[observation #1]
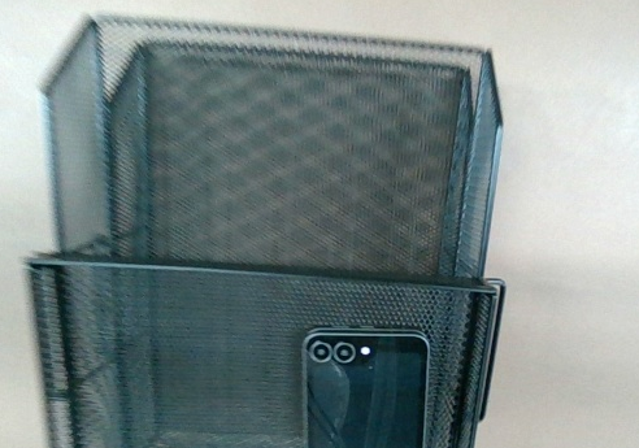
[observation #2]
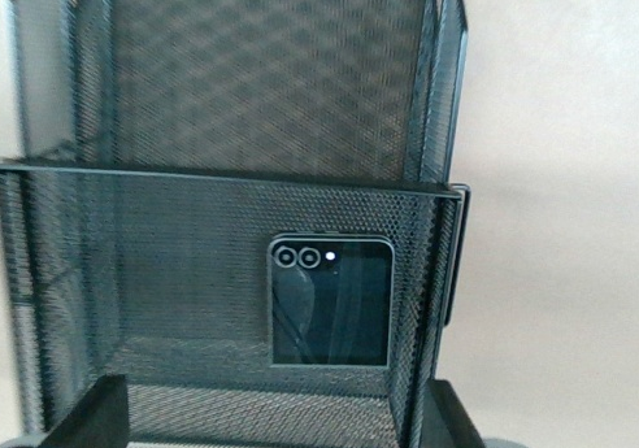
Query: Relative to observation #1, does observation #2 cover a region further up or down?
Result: Down
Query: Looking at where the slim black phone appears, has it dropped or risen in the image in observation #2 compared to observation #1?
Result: Risen
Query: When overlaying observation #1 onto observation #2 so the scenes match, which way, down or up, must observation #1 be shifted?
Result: Up
